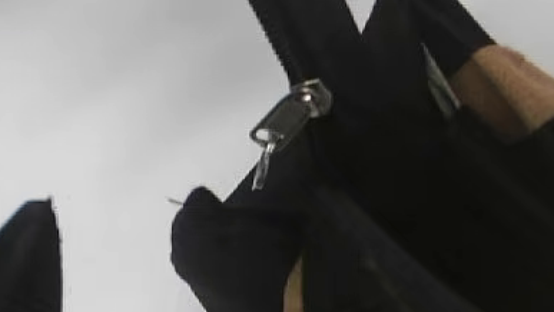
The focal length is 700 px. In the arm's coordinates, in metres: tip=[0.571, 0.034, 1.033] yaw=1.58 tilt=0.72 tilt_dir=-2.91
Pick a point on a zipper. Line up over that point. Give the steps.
Zipper: pixel (309, 99)
Going straight down, the gripper lands at: (239, 276)
Gap right in the picture ≈ 0.023 m
Gap up in the picture ≈ 0.038 m
Picture right, in the arm's axes = (cos(yaw), sin(yaw)) = (cos(1.58), sin(1.58)) = (-0.009, 1.000)
Picture up, in the arm's axes = (-sin(yaw), cos(yaw)) = (-1.000, -0.009)
Move = gap right * picture right + gap up * picture up = 0.023 * (-0.009, 1.000) + 0.038 * (-1.000, -0.009) = (-0.038, 0.023) m
New position = tip + move = (0.571, 0.034) + (-0.038, 0.023) = (0.533, 0.057) m
Length of the move = sqrt((-0.038)^2 + 0.023^2) = 0.044 m
Lined up already (within 0.02 m)? 0.044 >= 0.02, so no
